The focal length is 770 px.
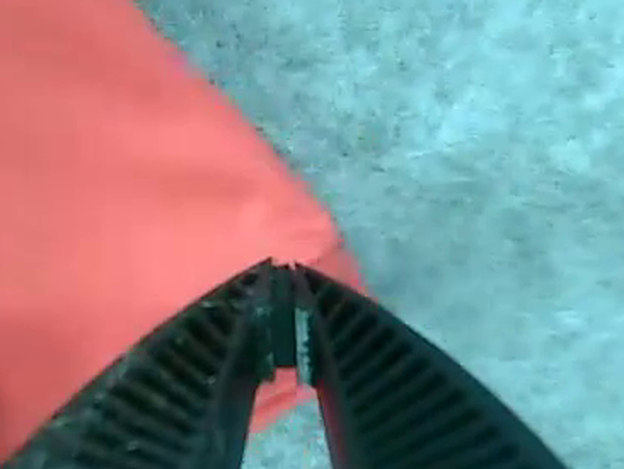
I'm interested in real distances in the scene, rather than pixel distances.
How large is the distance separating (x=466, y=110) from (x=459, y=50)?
1.2 centimetres

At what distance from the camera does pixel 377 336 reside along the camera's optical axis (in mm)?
113

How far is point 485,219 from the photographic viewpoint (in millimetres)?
165

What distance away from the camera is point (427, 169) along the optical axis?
0.16m

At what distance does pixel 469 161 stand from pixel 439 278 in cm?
2.8

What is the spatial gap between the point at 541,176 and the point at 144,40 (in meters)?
0.09

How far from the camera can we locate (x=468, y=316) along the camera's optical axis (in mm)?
175

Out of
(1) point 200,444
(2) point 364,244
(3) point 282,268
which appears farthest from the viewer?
(2) point 364,244

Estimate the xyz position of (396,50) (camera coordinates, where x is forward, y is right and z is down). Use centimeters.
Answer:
(14.9, 1.7, -3.6)

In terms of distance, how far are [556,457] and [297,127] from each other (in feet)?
0.29

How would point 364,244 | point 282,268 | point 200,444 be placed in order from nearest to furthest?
point 200,444 → point 282,268 → point 364,244

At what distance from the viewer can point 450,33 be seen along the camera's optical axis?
0.15 meters

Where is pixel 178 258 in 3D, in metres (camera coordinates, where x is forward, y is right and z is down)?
(0.155, -0.026, 0.005)

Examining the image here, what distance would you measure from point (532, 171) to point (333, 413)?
0.264ft

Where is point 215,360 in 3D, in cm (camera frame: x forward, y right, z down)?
(10.8, -1.3, 1.7)

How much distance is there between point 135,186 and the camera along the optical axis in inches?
5.87

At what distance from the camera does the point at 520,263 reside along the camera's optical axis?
169mm

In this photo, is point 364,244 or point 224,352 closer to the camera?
point 224,352

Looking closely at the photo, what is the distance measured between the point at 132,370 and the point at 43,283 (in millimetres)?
62

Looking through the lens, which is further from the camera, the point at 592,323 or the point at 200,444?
the point at 592,323

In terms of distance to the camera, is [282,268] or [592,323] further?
[592,323]

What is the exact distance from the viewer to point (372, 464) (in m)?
0.09

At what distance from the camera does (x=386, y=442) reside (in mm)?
94
